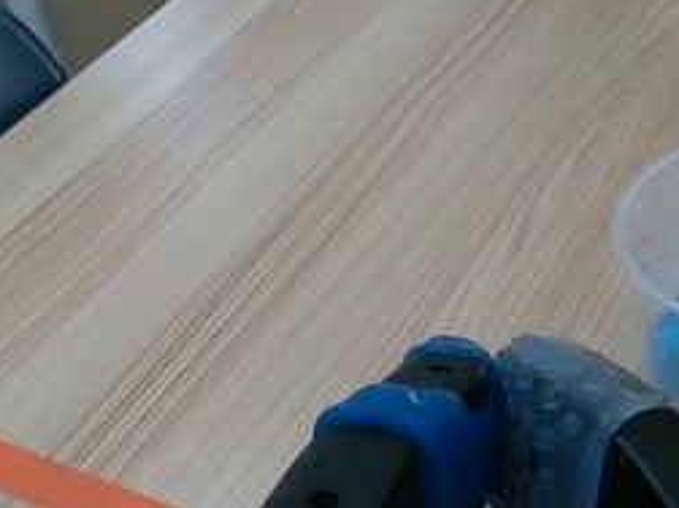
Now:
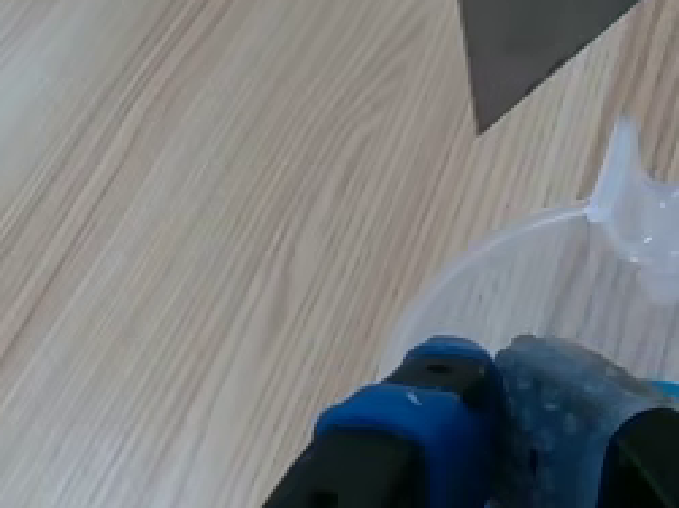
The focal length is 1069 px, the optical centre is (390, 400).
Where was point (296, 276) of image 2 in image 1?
[535, 220]
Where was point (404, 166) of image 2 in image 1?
[624, 156]
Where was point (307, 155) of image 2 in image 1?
[550, 143]
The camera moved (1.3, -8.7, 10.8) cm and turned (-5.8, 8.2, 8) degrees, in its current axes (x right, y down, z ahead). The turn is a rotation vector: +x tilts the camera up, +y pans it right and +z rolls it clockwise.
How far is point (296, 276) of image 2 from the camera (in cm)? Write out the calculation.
Same point in image 1: (535, 220)
Lens distortion: small
With the camera's turn undone = (535, 220) rotated by (5.8, -8.2, -8) degrees = (349, 100)
Disparity in y = 100 - 276 = -176 px
Pixels from centre = 100 - 400 = -300 px
Depth = (focal length × move down - pixels from centre × move ahead) / disparity = (1069 × (-8.7) - (-300) × 10.8) / (-176) = (-9300.3 - (-3240)) / (-176) = -6060.3 / (-176) = 34.4 cm
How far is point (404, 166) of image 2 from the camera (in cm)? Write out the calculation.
Same point in image 1: (624, 156)
Lens distortion: small
With the camera's turn undone = (624, 156) rotated by (5.8, -8.2, -8) degrees = (429, 25)
Disparity in y = 25 - 166 = -141 px
Pixels from centre = 25 - 400 = -375 px
Depth = (focal length × move down - pixels from centre × move ahead) / disparity = (1069 × (-8.7) - (-375) × 10.8) / (-141) = (-9300.3 - (-4050)) / (-141) = -5250.3 / (-141) = 37.2 cm
